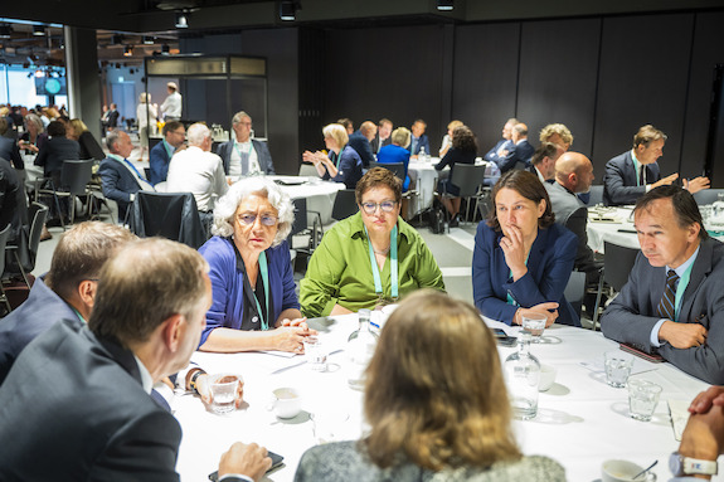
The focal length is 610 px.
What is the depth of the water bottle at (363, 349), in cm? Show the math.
Opposite edges: (369, 310), (351, 388)
Physical size ≈ 28.3 cm
Apparent size = √((369 − 351)² + (388 − 310)²) = 80 px
Depth = focal length × physical size ÷ apparent size = 610 × 28.3 ÷ 80 = 215.8 cm
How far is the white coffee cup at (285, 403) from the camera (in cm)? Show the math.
Opposite edges: (287, 387), (287, 419)
Physical size ≈ 9.2 cm
Apparent size = 419 − 387 = 32 px
Depth = focal length × physical size ÷ apparent size = 610 × 9.2 ÷ 32 = 175.4 cm
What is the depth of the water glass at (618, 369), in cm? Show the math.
Opposite edges: (618, 350), (618, 388)
Physical size ≈ 12.6 cm
Apparent size = 388 − 350 = 38 px
Depth = focal length × physical size ÷ apparent size = 610 × 12.6 ÷ 38 = 202.3 cm
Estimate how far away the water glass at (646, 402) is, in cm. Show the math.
Opposite edges: (643, 379), (643, 421)
Physical size ≈ 12.5 cm
Apparent size = 421 − 379 = 42 px
Depth = focal length × physical size ÷ apparent size = 610 × 12.5 ÷ 42 = 181.5 cm
